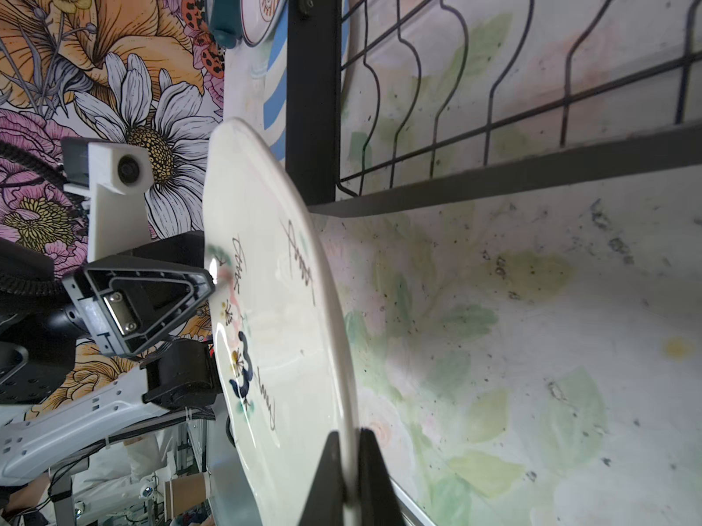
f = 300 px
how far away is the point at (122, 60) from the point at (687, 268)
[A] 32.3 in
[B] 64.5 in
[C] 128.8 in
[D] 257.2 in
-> A
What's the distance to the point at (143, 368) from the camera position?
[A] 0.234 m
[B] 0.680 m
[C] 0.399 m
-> C
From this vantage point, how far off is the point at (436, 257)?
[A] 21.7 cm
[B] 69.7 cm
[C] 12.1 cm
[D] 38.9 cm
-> A
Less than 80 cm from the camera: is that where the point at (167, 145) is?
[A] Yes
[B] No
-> A
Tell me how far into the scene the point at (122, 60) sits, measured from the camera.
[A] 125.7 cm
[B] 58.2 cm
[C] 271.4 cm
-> B
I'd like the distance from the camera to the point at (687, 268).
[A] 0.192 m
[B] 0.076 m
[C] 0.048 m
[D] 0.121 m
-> D
